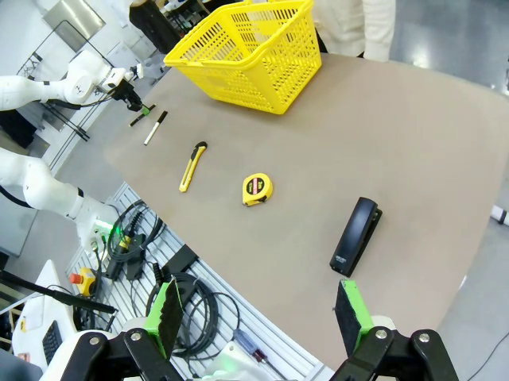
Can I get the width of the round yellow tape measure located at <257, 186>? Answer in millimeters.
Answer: Best guess: 60 millimeters.
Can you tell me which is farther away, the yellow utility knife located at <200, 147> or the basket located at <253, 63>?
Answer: The yellow utility knife sits farther back.
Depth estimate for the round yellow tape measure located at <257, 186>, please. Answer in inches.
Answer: The camera is 21.6 inches from the round yellow tape measure located at <257, 186>.
